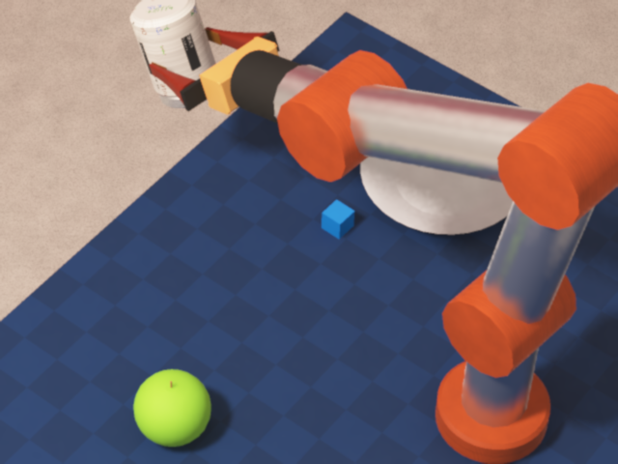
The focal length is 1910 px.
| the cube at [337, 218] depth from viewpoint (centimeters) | 220 |
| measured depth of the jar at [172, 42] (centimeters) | 205 |
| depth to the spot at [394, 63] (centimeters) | 241 |
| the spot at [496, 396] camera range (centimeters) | 197 |
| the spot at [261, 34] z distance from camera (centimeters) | 205 |
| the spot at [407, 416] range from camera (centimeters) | 206 |
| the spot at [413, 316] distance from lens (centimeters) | 215 |
